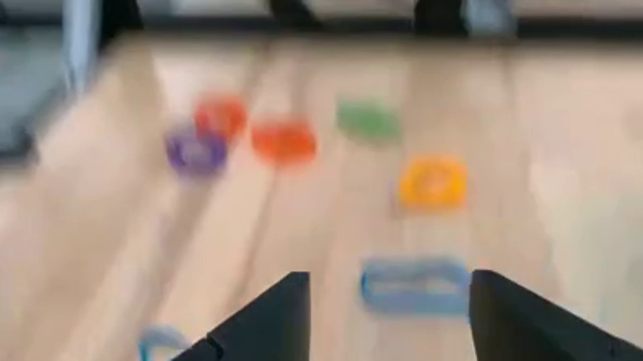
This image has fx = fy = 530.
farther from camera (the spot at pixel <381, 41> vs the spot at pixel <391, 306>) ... the spot at pixel <381, 41>
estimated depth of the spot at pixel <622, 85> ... 49 cm
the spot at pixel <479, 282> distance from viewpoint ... 10 cm
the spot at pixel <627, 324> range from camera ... 28 cm
